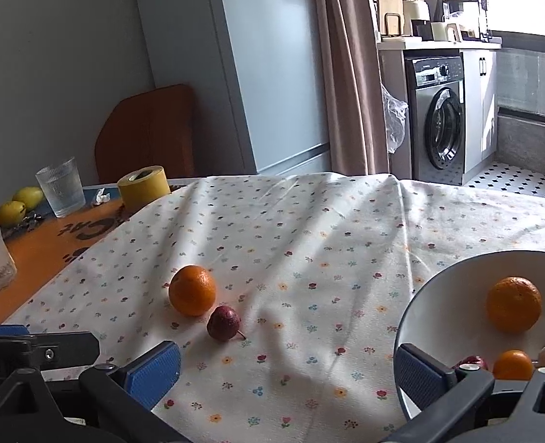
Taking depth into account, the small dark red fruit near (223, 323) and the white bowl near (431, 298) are one hundred forty-seven millimetres apart.
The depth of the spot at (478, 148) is two thousand sixty-one millimetres.
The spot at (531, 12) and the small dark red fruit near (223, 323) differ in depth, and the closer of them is the small dark red fruit near (223, 323).
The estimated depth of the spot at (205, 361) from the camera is two hundred forty-seven millimetres.
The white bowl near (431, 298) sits two hundred sixteen millimetres from the camera.
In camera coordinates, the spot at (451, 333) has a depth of two hundred seven millimetres.
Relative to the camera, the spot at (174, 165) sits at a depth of one thousand sixty-five millimetres.
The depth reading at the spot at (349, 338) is two hundred forty-four millimetres.
